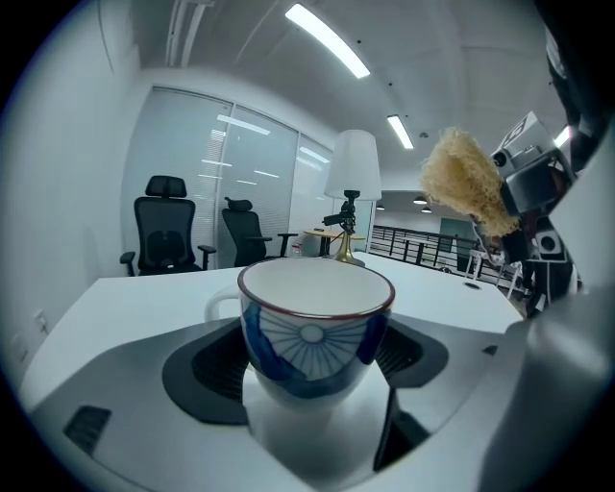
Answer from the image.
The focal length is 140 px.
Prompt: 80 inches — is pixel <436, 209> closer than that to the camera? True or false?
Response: false

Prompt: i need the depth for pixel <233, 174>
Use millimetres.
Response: 1596 millimetres

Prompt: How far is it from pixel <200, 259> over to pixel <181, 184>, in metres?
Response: 0.959 metres

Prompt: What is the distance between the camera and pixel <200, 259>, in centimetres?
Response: 154.0 centimetres

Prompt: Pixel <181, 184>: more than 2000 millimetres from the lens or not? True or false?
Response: false

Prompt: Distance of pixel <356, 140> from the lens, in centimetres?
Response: 31.0 centimetres

